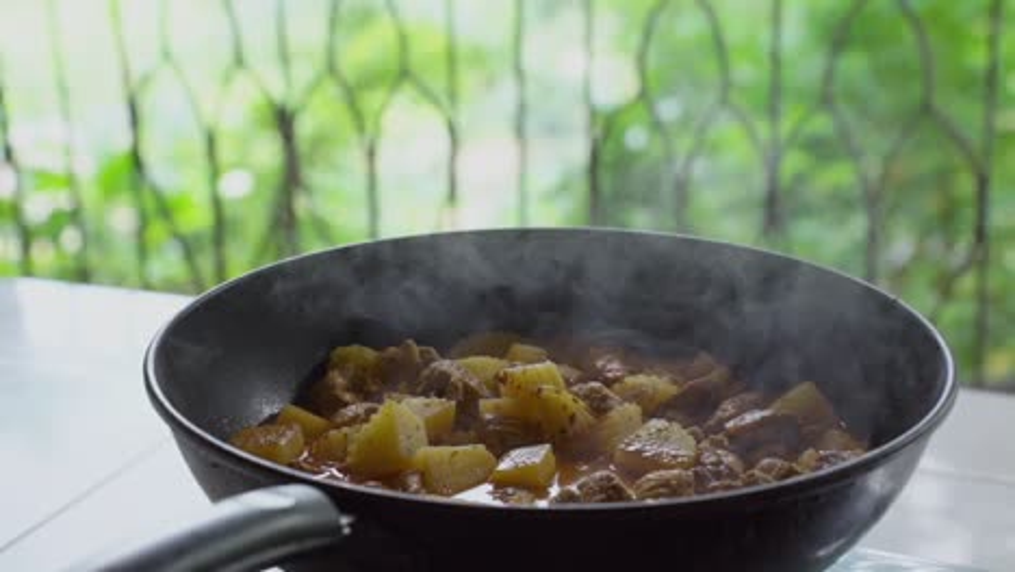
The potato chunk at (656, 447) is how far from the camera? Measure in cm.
71.5cm.
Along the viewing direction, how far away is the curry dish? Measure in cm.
73.3cm.
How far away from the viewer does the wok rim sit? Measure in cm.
56.9cm.
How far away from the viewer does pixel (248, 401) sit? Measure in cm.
77.3cm.
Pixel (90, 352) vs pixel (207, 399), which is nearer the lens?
Pixel (207, 399).
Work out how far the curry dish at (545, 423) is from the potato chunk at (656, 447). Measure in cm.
4.5cm.
